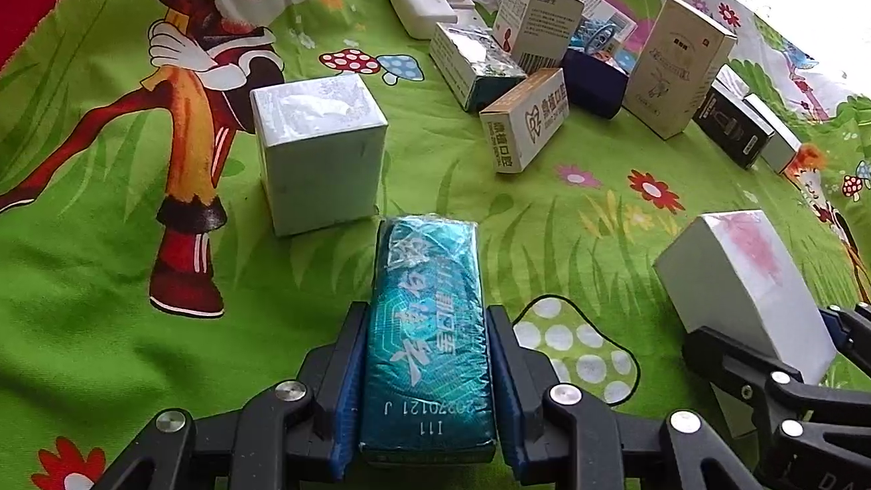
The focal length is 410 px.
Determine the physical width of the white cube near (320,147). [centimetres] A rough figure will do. 4 centimetres.
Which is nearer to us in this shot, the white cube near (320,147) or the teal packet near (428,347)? The teal packet.
